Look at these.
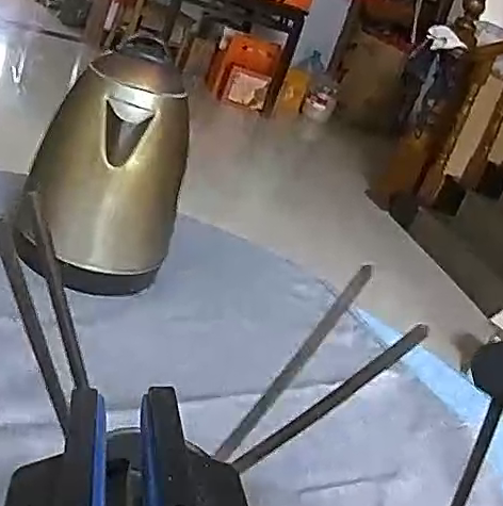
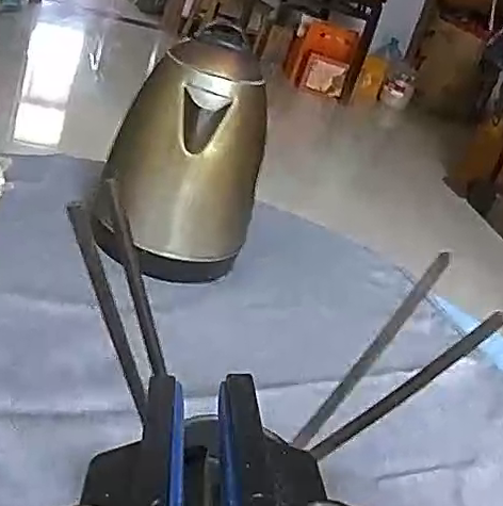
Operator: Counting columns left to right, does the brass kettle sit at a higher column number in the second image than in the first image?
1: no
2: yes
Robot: 2
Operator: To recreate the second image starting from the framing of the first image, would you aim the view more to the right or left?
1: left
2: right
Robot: 1
